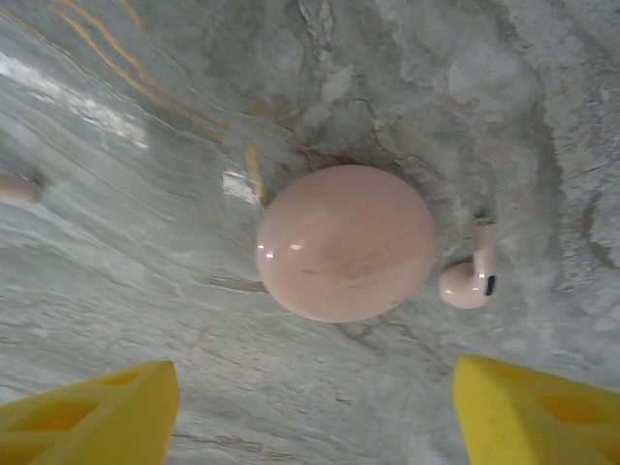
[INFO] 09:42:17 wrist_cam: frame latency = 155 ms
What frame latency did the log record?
The log recorded a frame latency of 155 ms.
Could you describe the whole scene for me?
A smooth, glossy pinkish oval object sits on a grey-green marbled surface, with a small earbud to its right. Part of another pale pinkish object shows at the left edge. Two yellow gripper fingers reach in from the bottom corners.
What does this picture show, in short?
It shows a shiny pale pink oval object and an earbud on a marbled surface, seen from above between two yellow gripper fingers.
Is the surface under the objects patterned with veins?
Yes, it is.
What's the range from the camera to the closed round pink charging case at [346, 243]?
~9.3 cm
